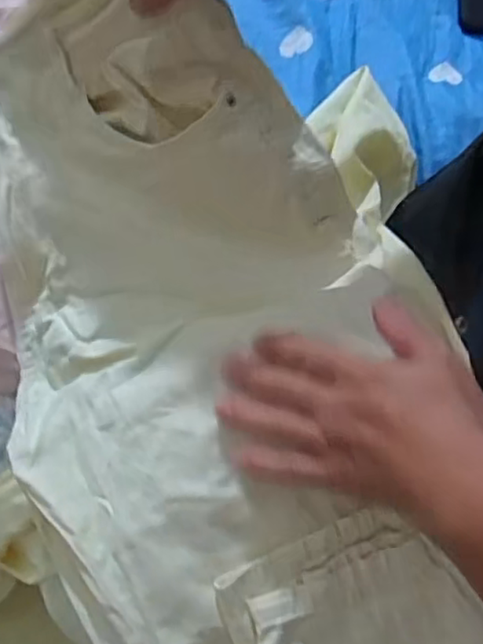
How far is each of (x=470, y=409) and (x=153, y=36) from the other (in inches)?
10.78

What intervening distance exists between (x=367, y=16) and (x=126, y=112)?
1.020 ft

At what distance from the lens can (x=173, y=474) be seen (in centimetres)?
37.3

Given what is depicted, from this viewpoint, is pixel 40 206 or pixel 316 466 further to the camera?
pixel 40 206

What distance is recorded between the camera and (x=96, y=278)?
0.455 meters

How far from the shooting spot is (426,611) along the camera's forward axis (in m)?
0.349

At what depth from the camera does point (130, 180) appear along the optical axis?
444 millimetres

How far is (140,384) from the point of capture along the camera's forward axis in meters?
0.409

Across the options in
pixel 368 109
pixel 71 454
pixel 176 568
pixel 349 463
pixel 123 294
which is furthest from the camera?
pixel 368 109

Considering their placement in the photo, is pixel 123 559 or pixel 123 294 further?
pixel 123 294

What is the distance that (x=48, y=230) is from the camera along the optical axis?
0.456 meters

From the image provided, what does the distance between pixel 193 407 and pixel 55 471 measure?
0.100m

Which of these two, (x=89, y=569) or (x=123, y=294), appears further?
(x=123, y=294)

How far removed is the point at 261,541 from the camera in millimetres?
367

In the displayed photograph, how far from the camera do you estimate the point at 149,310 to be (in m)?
0.446

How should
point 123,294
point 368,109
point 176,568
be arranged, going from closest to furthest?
1. point 176,568
2. point 123,294
3. point 368,109

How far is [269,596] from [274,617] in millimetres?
13

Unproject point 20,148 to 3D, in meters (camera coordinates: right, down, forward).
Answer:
(-0.152, -0.114, 0.463)

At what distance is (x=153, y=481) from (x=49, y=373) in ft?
0.398

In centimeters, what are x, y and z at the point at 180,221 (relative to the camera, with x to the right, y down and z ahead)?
(-4.1, -6.4, 44.5)

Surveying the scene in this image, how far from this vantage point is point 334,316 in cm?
39.9

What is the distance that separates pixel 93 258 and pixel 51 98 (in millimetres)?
105

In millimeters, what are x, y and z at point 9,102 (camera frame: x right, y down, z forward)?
(-160, -145, 468)
